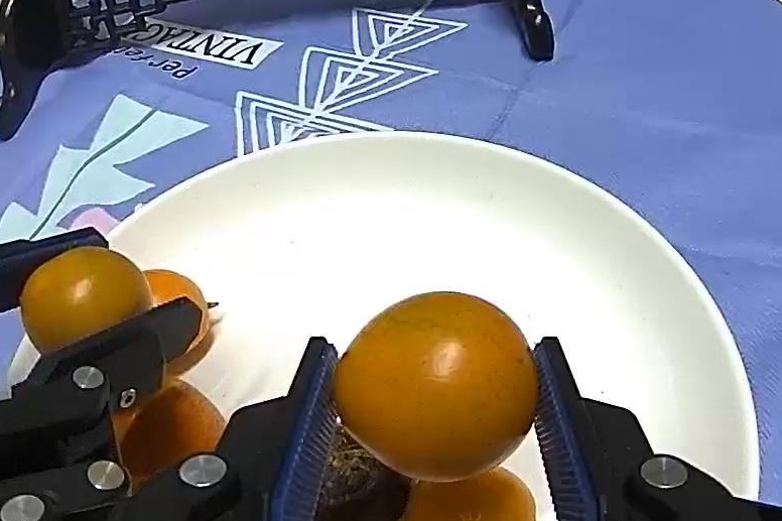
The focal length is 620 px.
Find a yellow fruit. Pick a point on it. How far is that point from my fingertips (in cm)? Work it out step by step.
Where the fingertips would meet: pixel (441, 367), depth ≈ 12.9 cm
Yellow fruit: pixel (434, 386), depth ≈ 9.8 cm
Forward = object depth − fingertip depth = 9.8 − 12.9 = -3.1 cm
Right of the fingertips ≈ -0.1 cm
Down from the fingertips ≈ -0.6 cm
Distance = √(forward² + right² + down²) = √((-3.1)² + (-0.1)² + (-0.6)²) = 3.2 cm
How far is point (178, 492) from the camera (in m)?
0.068
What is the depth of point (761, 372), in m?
0.205
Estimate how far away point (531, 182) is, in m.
0.246
